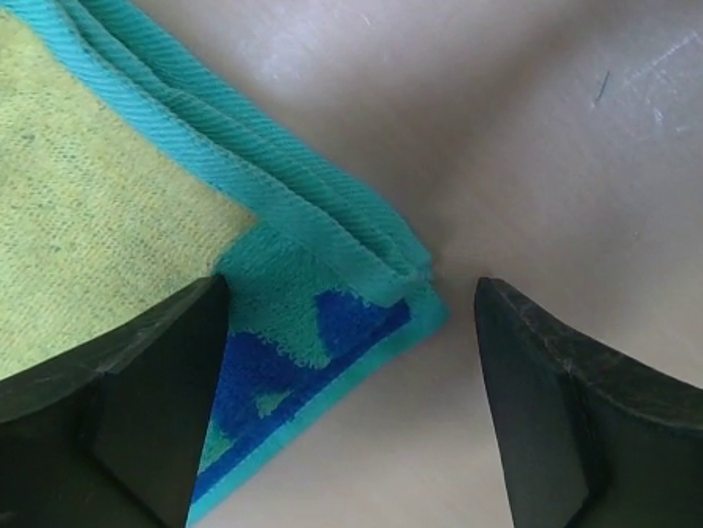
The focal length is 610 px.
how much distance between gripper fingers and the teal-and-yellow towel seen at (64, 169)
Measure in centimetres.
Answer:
~7.2 cm.
